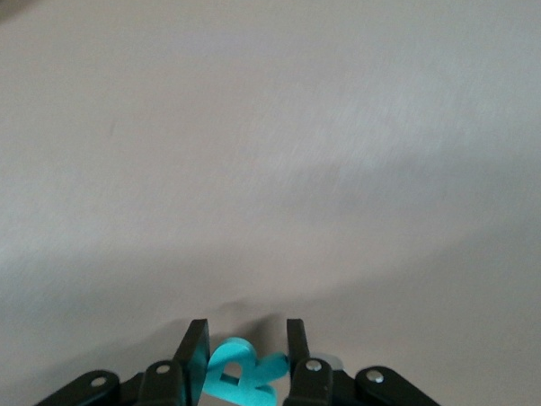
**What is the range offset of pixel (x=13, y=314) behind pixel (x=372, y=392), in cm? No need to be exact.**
7 cm more distance.

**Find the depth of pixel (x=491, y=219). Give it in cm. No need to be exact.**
That's 19 cm.

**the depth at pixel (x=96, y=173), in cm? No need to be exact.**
The camera is 17 cm from pixel (x=96, y=173).

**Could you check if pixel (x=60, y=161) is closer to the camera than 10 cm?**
no

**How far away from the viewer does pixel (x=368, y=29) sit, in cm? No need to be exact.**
Depth: 19 cm.

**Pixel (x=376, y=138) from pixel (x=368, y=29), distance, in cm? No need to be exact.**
Close to 6 cm.

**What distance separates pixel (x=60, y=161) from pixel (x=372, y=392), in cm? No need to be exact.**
Estimated: 17 cm.

